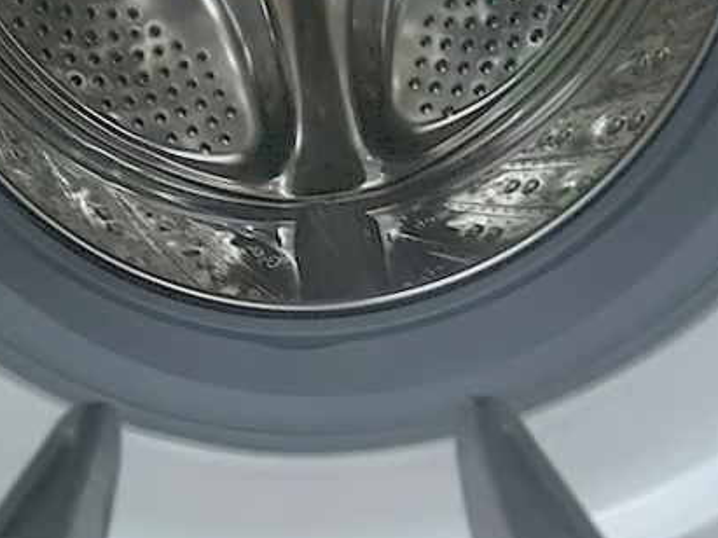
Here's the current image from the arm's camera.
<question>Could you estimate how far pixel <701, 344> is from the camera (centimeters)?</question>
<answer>32.3 centimeters.</answer>
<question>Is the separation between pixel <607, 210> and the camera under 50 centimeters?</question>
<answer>Yes.</answer>
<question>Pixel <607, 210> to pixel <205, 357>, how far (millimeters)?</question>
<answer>170 millimeters.</answer>
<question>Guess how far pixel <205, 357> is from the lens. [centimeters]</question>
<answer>33.6 centimeters.</answer>
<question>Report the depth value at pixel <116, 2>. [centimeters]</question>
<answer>62.6 centimeters.</answer>
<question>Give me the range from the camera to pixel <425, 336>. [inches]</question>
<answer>14.1 inches.</answer>
